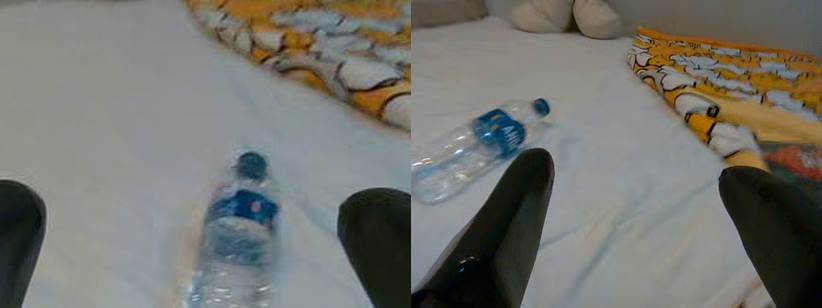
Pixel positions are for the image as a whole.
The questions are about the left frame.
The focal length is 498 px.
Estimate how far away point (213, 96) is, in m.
0.690
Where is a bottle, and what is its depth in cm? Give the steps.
Pixel: (229, 264)
Opposite edges: (193, 261), (271, 268)
Span in pixels = √((271 - 193)² + (268 - 261)²) = 78 px
Actual span ≈ 6.1 cm
Distance = focal length × actual span / span in pixels = 498 × 6.1 / 78 = 38.9 cm
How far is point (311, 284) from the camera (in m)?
0.389
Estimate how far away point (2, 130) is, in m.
0.587
